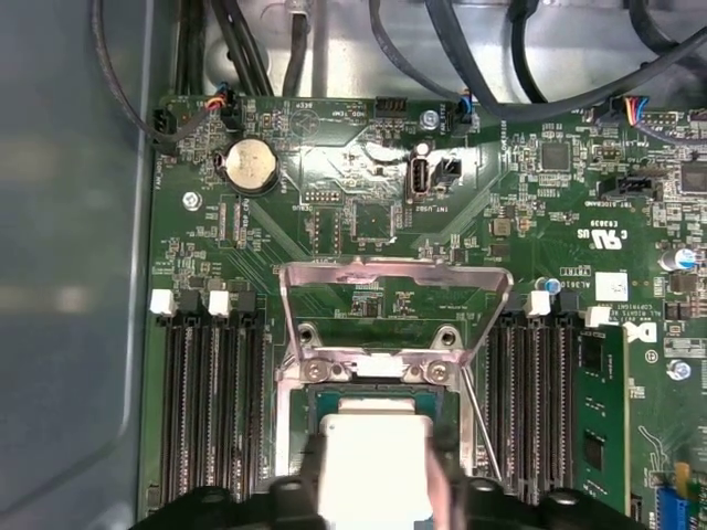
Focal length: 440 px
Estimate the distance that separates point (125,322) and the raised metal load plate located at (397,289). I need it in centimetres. Best guess: 10.3 cm.
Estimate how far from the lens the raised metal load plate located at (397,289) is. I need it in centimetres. It's 17.3 cm away.
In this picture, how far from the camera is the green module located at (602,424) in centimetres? The green module located at (602,424) sits about 15.0 cm away.
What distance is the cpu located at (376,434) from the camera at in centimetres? 15.3 cm.
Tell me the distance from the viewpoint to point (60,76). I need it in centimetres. 12.2 cm.
